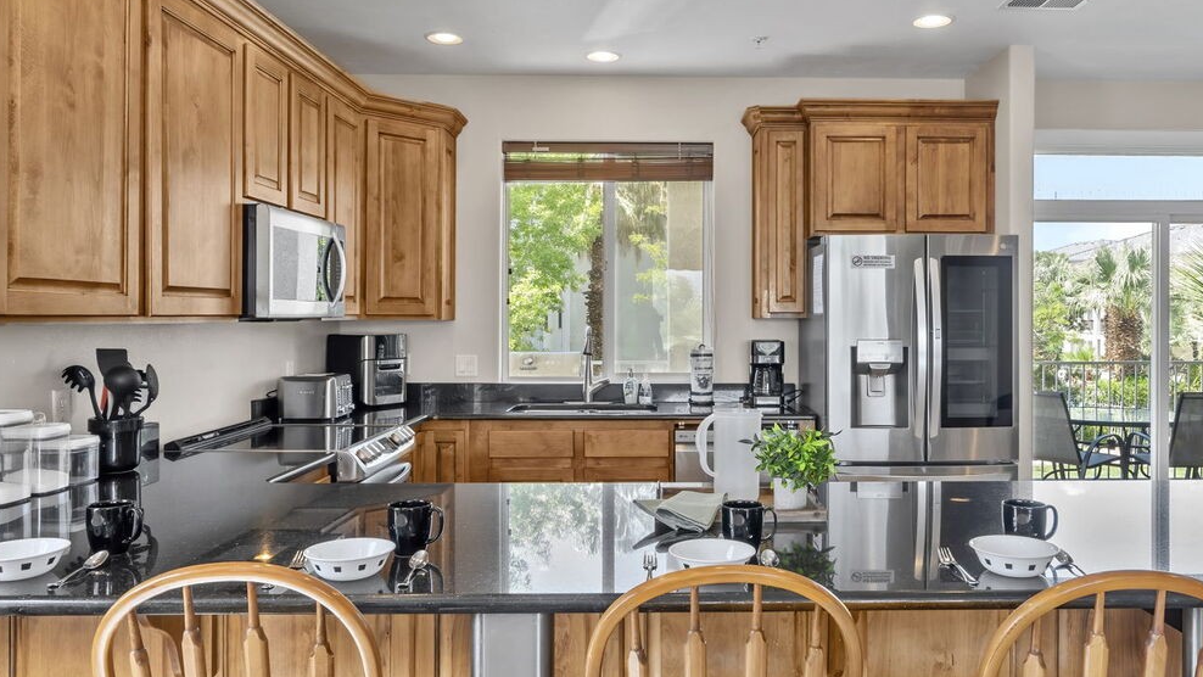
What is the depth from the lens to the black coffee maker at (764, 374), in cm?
485.2
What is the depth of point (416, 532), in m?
1.80
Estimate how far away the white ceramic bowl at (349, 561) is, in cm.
168.1
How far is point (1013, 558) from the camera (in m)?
1.76
